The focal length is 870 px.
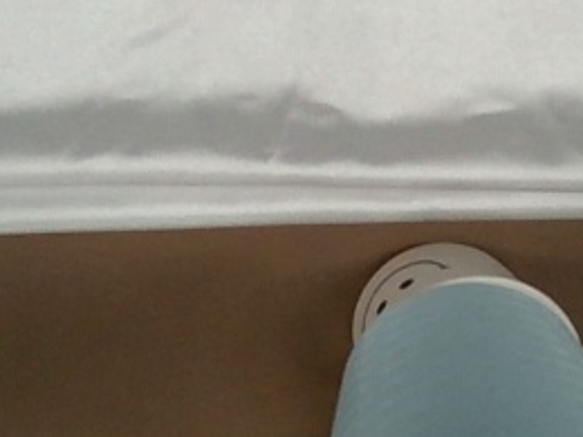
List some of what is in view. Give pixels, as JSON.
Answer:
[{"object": "white mug", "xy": [413, 279]}]

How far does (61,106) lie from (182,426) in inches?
6.51

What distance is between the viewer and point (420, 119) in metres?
0.401

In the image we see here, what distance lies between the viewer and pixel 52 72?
1.309 feet

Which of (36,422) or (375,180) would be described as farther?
(36,422)

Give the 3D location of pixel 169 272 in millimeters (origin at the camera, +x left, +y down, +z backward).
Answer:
(58, 26, -422)

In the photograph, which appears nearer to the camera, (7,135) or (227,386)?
(7,135)

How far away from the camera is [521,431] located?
0.418ft

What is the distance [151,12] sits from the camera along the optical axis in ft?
1.299

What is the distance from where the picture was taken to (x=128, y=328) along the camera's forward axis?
1.401ft

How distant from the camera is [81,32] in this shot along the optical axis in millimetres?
397

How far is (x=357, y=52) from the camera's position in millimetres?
398

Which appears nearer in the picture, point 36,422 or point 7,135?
point 7,135

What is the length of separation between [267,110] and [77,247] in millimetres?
111

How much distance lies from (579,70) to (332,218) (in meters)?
0.134

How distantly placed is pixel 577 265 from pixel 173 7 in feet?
0.743

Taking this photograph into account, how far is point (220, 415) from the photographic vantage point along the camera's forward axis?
437mm

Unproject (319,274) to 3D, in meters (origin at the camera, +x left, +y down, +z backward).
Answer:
(-0.014, 0.028, -0.423)
